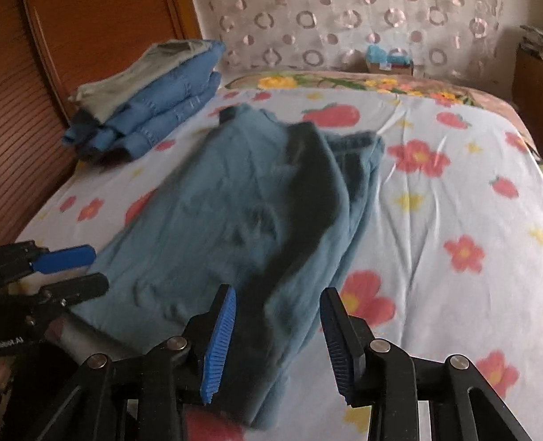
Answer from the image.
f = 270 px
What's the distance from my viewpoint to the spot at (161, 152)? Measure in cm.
~35.2 cm
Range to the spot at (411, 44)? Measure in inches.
~56.2 in
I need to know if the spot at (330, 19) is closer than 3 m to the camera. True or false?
true
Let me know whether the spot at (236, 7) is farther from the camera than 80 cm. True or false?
true
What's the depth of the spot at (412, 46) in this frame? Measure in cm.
~143.9 cm
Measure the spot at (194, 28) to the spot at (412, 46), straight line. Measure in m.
~1.677 m
